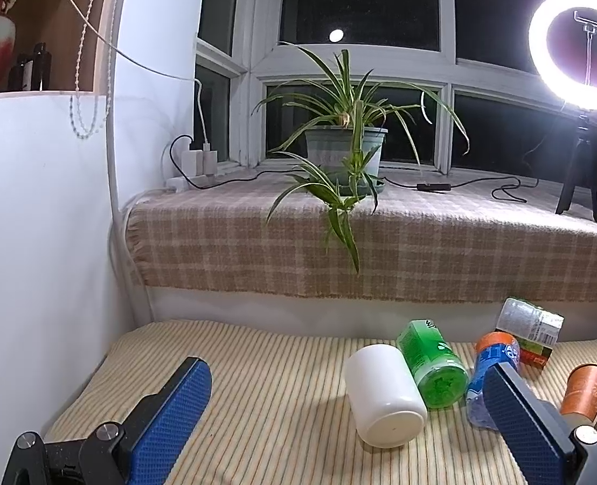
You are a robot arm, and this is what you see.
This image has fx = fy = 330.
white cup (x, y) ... (x=384, y=394)
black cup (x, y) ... Black cup not found
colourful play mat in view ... False
